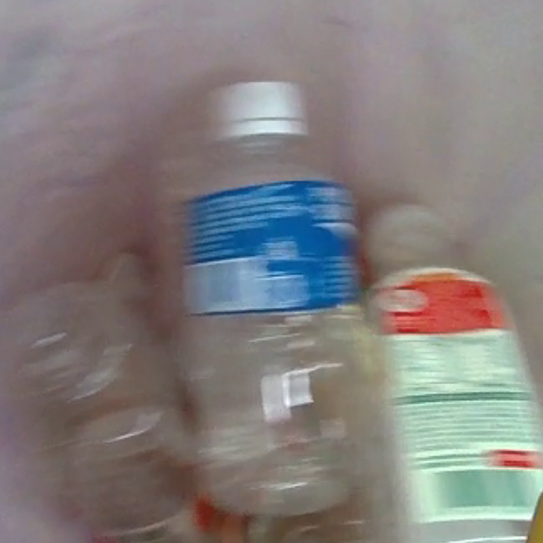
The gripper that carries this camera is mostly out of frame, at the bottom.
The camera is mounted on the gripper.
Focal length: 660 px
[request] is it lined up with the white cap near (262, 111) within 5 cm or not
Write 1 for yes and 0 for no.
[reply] 1
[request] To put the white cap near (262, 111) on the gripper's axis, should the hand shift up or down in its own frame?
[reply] up
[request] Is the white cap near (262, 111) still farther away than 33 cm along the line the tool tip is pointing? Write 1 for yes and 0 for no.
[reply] 0
